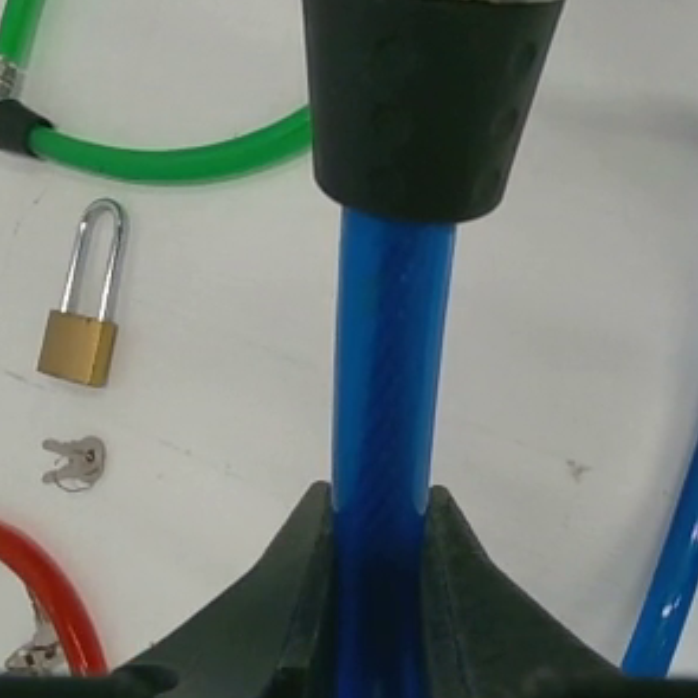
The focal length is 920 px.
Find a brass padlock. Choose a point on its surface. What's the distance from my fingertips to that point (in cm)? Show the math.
Where the fingertips would meet: pixel (377, 501), depth ~ 14.9 cm
Brass padlock: pixel (76, 339), depth ~ 35.8 cm
Ahead = object depth - fingertip depth = 35.8 - 14.9 = 20.9 cm
Right of the fingertips ~ -12.3 cm
Down from the fingertips ~ -3.7 cm
Distance = sqrt(ahead**2 + right**2 + down**2) = sqrt(20.9**2 + (-12.3)**2 + (-3.7)**2) = 24.5 cm
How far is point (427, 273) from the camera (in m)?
0.093
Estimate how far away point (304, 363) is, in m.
0.322
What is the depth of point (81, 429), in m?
0.370
